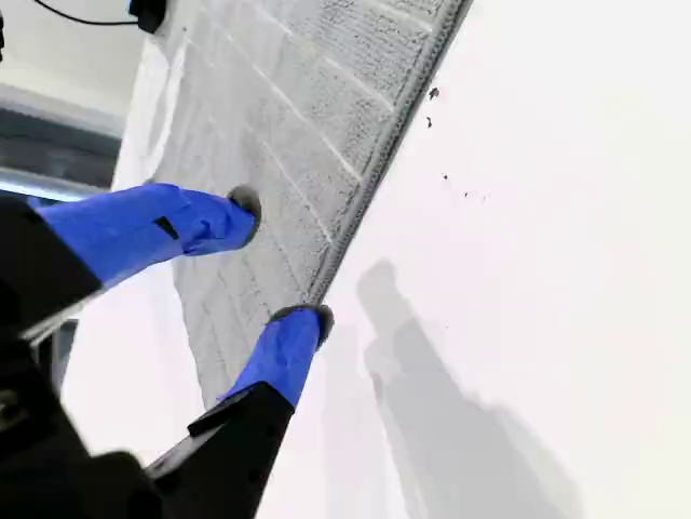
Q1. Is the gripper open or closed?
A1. The gripper is open, with a clear gap between its two fingertips.

Q2. I want to know how far the spot at pixel (484, 127) is from the camera. I need it in inches.
A2. 4.6 in

Q3. Is the towel at pixel (292, 119) or is the spot at pixel (512, 58) the farther one from the camera?
A3. The towel at pixel (292, 119)

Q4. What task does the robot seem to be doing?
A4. It seems to be handling a grey cloth on a white surface, perhaps to fold it or to wipe up the dark specks nearby.

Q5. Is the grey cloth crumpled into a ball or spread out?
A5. The grey cloth is spread out mostly flat on the white surface.

